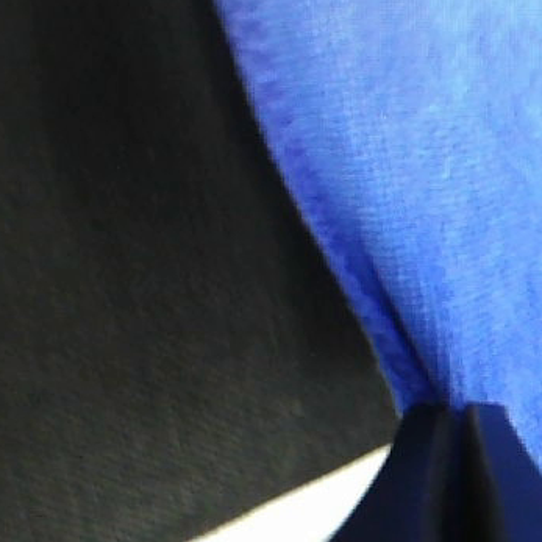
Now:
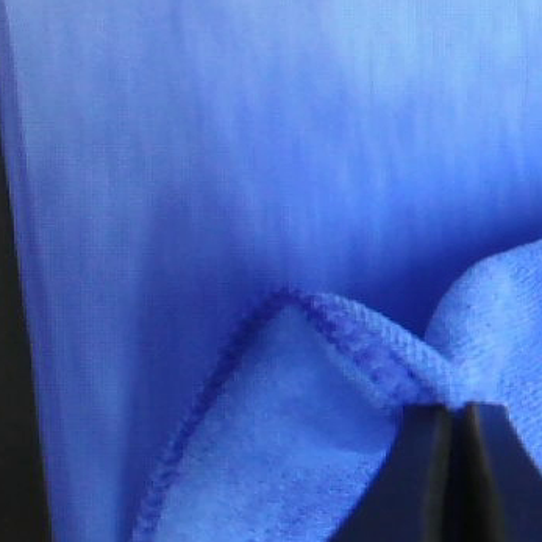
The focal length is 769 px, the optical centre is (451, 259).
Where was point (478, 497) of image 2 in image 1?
on the gripper
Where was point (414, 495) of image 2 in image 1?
on the gripper
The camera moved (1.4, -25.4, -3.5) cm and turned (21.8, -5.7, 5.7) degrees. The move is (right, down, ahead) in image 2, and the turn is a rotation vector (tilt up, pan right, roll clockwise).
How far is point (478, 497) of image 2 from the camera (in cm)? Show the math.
Same point in image 1: it moves with the camera, so can't triangulate
Estimated depth ≈ 9.1 cm
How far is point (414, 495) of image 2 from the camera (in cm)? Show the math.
Same point in image 1: it moves with the camera, so can't triangulate
Estimated depth ≈ 8.9 cm
